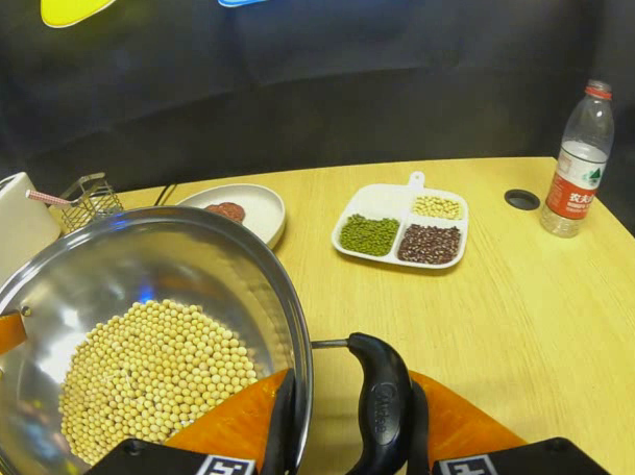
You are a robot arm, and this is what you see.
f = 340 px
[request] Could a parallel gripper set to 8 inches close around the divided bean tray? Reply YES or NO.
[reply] YES
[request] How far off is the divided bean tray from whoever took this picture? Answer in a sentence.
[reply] The distance between the lens and the divided bean tray is 18.4 inches.
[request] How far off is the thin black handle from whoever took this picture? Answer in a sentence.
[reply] In camera coordinates, the thin black handle has a depth of 4.2 inches.
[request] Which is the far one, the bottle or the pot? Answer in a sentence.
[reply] Checking the bottle against the pot, the farther from the camera turns out to be the bottle.
